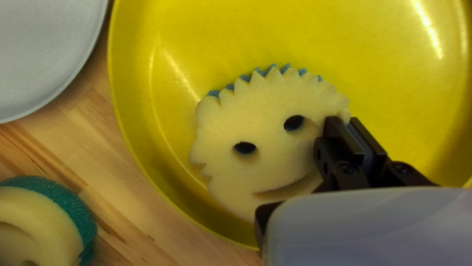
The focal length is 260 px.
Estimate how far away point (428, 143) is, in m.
0.19
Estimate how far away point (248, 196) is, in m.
0.18
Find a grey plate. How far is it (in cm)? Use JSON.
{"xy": [50, 28], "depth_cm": 18.2}
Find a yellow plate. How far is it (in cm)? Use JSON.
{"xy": [386, 47], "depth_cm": 17.1}
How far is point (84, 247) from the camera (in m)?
0.22
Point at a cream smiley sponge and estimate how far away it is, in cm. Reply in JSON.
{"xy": [261, 117], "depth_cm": 15.4}
